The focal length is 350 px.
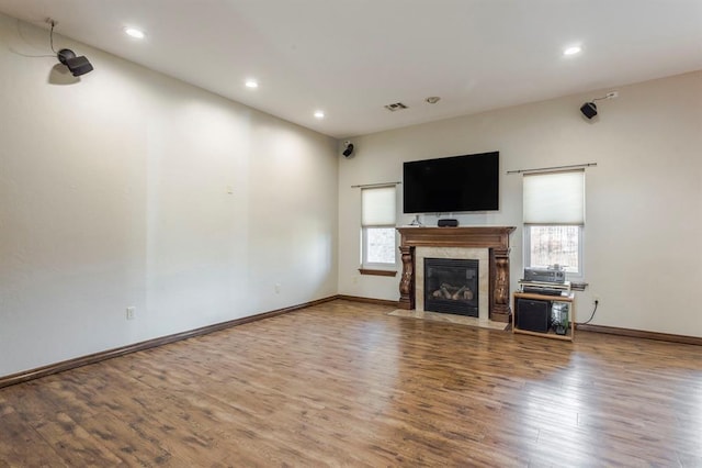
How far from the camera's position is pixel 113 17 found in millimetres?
2857

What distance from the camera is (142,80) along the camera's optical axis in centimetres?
368

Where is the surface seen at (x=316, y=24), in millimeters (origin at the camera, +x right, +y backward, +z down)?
(-295, -2955, -1783)

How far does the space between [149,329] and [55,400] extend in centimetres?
121

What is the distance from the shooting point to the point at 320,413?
91.3 inches

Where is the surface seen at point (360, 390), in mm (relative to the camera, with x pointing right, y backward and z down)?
(71, -2656, 1199)

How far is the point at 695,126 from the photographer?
384 cm

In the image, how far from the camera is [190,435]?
6.76 ft

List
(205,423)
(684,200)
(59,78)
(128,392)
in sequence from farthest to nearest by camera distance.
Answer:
(684,200)
(59,78)
(128,392)
(205,423)

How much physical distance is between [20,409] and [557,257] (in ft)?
18.3

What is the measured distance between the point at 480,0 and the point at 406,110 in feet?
7.85

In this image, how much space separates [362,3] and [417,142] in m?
3.19

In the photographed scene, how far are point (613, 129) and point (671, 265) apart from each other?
172cm

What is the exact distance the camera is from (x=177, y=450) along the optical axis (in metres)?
1.92

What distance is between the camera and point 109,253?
3416 millimetres

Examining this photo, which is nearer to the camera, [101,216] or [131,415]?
[131,415]

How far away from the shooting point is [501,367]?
3137 mm

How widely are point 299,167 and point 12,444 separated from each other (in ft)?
14.8

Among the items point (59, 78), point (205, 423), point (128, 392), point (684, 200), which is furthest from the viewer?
point (684, 200)

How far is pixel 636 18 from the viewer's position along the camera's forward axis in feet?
9.30

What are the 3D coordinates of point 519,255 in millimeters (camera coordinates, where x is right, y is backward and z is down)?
(2343, -4820, 298)

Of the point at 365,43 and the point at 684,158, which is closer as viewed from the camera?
the point at 365,43

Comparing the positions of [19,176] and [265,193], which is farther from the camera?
[265,193]
